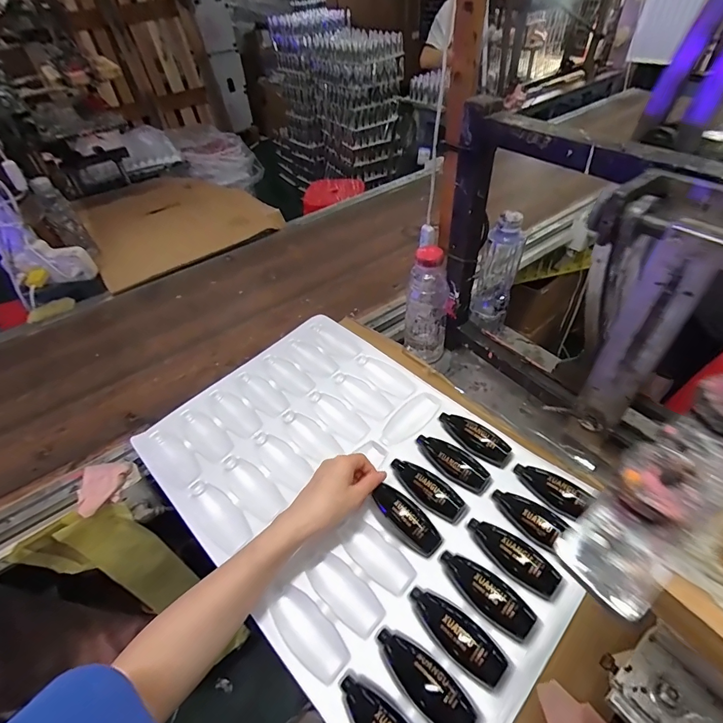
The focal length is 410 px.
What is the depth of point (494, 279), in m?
0.591
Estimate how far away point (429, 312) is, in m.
0.600
